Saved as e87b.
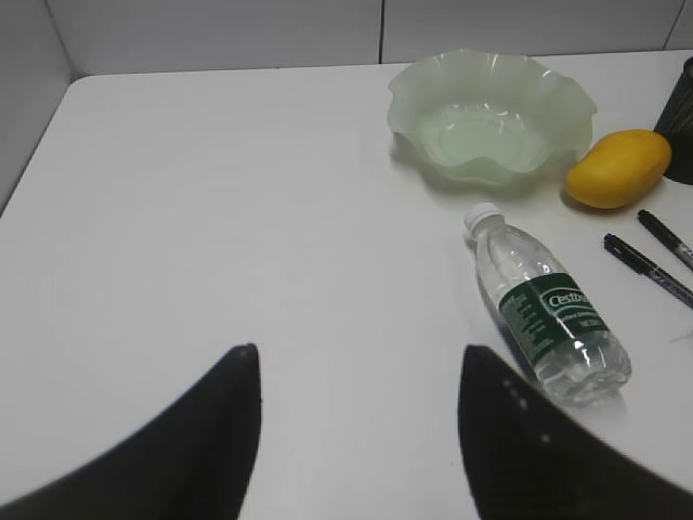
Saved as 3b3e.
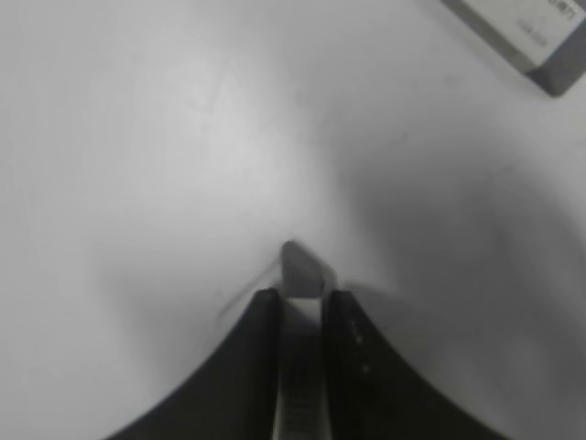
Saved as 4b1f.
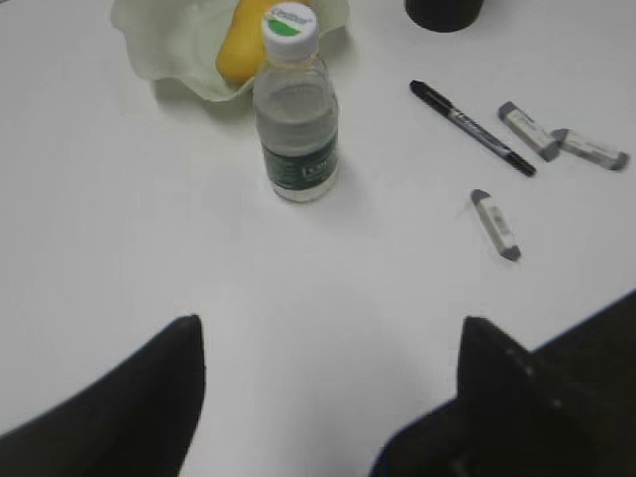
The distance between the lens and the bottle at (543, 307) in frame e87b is 37.2 cm.
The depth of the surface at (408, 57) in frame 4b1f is 47.6 cm.
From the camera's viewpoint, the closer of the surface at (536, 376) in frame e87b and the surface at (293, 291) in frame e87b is the surface at (536, 376) in frame e87b.
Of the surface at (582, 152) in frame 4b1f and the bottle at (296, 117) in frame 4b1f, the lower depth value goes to the bottle at (296, 117) in frame 4b1f.
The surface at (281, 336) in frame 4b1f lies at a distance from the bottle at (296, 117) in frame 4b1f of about 16.0 cm.
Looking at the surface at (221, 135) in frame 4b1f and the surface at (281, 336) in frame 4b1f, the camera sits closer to the surface at (281, 336) in frame 4b1f.
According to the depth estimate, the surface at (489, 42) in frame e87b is 70.2 cm from the camera.
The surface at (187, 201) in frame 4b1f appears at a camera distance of 41.6 cm.
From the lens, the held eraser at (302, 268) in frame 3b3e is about 12.2 cm away.
